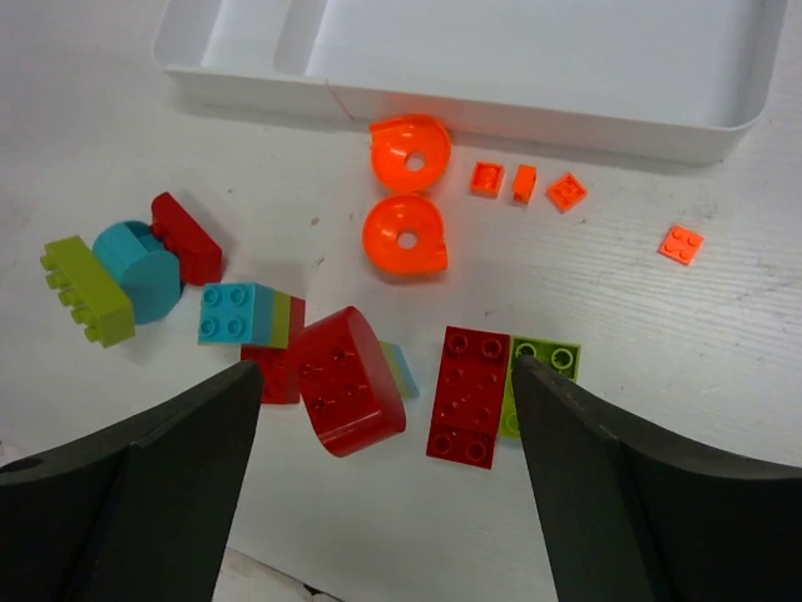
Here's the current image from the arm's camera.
is the lime green brick seen at (95, 297) on the gripper's right side
(Y/N) Answer: N
is the translucent orange round lego seen at (410, 151) on the gripper's right side
(Y/N) Answer: Y
is the white tray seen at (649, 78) on the gripper's right side
(Y/N) Answer: Y
How far should I advance the hand so its fingertips are level with the translucent orange round lego seen at (410, 151)? Answer: 17.6 centimetres
